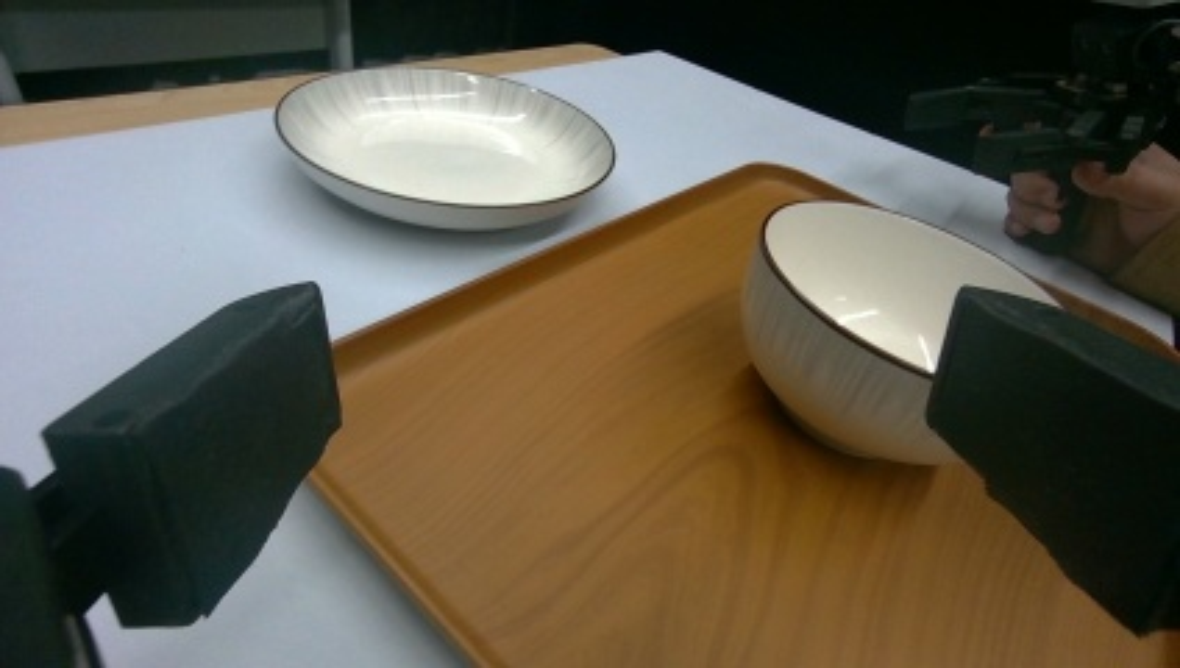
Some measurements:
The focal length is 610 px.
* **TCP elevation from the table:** 99 millimeters
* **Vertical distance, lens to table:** 161 millimeters
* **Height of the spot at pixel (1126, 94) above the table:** 109 millimeters
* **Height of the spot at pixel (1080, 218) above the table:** 32 millimeters
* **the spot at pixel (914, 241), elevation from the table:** 59 millimeters
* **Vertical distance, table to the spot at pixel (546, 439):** 0 millimeters
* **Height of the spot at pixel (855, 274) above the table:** 40 millimeters
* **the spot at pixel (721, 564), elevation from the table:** 0 millimeters
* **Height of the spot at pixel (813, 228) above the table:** 56 millimeters
